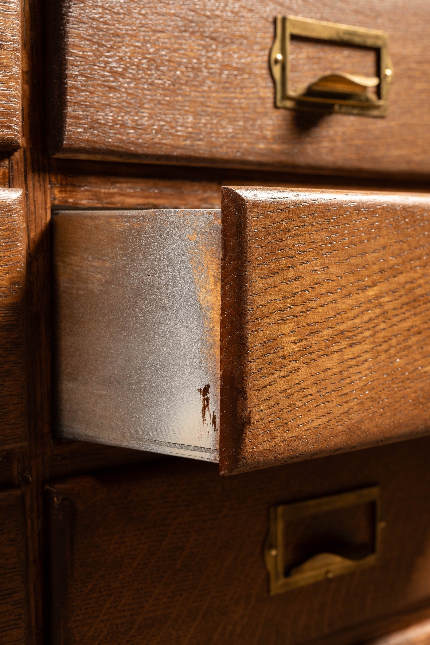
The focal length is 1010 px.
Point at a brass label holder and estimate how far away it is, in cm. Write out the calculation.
Position in the image: (330, 82)
Endpoints: (271, 48), (387, 93)
Size in the image = sqrt((387 - 271)^2 + (93 - 48)^2) = 124 px
True size: about 6.3 cm
Depth = focal length * true size / size in the image = 1010 * 6.3 / 124 = 51.3 cm
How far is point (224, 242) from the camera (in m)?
0.384
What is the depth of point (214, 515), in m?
0.498
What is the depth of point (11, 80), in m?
0.427
